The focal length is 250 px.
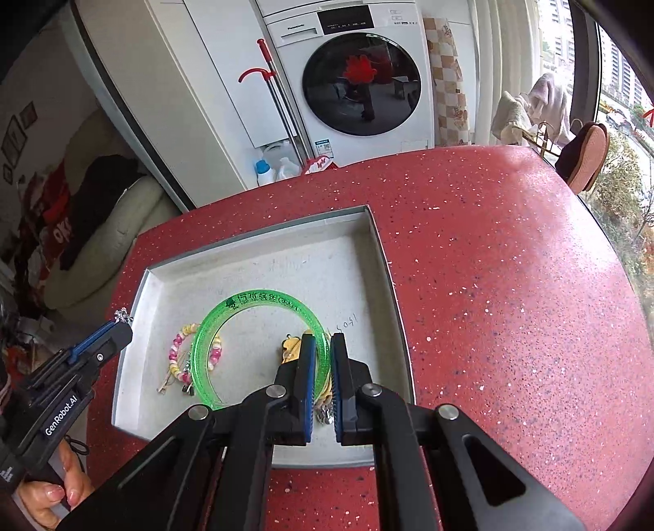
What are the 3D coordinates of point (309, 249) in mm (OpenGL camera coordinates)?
(-11, 30, -260)

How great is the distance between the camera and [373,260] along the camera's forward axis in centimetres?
23.0

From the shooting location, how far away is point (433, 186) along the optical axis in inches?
10.63

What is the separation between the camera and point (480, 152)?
28.5 cm

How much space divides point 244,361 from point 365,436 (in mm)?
166

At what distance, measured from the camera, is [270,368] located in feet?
0.651

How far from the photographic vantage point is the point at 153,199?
0.837 metres

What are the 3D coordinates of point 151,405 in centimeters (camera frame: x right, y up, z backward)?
(-18.6, -13.9, -20.5)

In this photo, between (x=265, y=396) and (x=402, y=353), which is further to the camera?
(x=402, y=353)

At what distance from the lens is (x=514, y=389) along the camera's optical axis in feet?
0.445

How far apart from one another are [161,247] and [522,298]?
0.497 m

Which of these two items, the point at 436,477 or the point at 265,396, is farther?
the point at 265,396

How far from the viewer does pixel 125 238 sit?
663mm

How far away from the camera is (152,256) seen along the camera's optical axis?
1.183ft

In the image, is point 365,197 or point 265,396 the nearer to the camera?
point 265,396

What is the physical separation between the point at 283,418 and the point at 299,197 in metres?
0.296

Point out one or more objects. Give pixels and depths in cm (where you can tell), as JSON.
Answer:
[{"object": "red speckled table", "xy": [491, 286], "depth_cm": 18.7}, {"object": "yellow cord bracelet", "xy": [291, 345]}, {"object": "tray", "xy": [375, 242]}, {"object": "clear green bangle", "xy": [254, 304]}]

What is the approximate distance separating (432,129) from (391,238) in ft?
3.486
